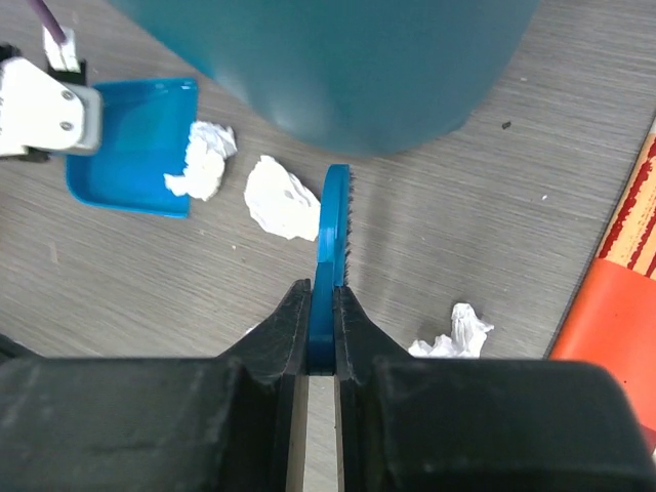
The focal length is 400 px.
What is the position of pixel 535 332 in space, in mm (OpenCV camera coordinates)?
(147, 62, 285)

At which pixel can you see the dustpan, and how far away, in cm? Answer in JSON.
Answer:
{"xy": [138, 146], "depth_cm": 37.8}

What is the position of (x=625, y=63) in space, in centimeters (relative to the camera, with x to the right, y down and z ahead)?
(21.1, -13.0, 28.3)

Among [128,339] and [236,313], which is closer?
[236,313]

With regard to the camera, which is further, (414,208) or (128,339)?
(128,339)

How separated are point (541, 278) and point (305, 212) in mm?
181

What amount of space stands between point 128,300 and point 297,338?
13.12 inches

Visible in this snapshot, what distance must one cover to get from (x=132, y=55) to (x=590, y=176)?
1.371 ft

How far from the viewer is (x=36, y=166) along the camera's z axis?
1.351ft

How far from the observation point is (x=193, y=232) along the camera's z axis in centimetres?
35.9

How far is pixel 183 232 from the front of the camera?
1.187 ft

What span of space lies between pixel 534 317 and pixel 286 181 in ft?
0.692

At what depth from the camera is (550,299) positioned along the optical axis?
28.4 cm

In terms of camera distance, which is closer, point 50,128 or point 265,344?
point 265,344

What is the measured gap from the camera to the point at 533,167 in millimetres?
293

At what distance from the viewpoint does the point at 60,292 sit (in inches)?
15.45

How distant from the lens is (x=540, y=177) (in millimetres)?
291

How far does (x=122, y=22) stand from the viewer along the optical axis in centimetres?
39.6
